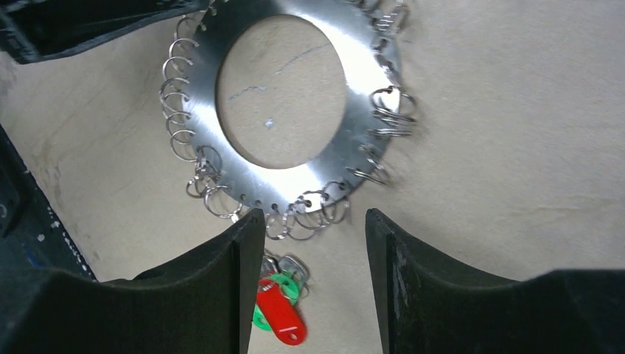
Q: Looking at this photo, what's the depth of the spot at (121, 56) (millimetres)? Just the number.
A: 237
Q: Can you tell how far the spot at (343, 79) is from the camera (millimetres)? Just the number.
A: 169
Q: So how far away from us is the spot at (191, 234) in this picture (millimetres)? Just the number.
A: 231
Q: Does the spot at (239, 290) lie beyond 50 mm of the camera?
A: yes
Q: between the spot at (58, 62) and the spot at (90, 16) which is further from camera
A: spot at (58, 62)
